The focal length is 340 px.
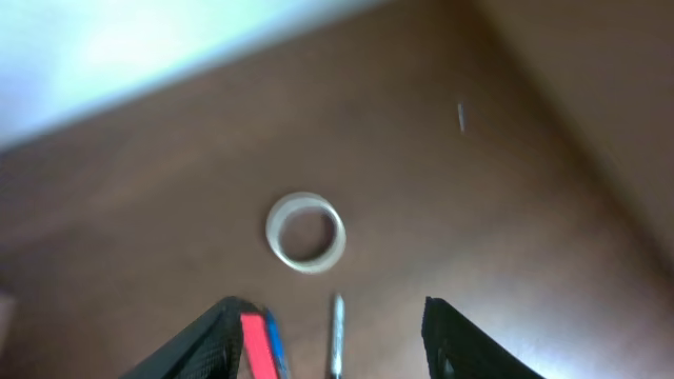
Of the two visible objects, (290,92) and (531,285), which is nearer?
(531,285)

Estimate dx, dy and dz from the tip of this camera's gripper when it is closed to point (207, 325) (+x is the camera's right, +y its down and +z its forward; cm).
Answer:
(-2.7, -0.5, -2.1)

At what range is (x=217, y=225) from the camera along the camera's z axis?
1.478 ft

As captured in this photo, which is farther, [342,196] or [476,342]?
[342,196]

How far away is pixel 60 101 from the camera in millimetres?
447

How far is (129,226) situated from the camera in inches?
17.54

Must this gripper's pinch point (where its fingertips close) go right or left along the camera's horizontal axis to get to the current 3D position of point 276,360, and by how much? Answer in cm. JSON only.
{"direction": "left", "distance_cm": 6.8}

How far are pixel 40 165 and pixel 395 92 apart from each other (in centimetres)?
51.1

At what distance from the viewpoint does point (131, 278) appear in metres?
0.427

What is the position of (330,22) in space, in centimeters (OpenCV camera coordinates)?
(-0.6, -26.8, 54.9)

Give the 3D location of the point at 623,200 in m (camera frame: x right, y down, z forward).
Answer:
(0.416, 0.017, 0.485)

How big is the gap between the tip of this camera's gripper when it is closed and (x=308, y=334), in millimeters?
355

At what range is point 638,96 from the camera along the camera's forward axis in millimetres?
422

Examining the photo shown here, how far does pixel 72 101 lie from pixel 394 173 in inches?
17.66

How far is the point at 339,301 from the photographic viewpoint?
0.428 meters

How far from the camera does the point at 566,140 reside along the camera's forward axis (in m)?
0.508

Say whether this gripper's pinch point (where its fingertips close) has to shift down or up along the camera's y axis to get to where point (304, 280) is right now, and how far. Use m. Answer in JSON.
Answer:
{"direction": "down", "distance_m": 0.082}

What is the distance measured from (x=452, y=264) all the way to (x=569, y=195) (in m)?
0.205

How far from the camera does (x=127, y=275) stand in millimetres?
429

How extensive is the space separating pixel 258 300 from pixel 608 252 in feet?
1.556

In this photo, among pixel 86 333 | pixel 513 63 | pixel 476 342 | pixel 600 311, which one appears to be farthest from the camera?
pixel 513 63

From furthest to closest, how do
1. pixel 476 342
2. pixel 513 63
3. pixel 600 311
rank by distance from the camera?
1. pixel 513 63
2. pixel 600 311
3. pixel 476 342

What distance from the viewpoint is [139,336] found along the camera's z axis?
40.9 cm

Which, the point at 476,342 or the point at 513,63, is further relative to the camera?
the point at 513,63

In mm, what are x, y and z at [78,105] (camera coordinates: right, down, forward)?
(-352, -114, 466)

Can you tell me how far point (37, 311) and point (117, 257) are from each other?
0.106m

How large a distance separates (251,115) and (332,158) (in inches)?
5.31
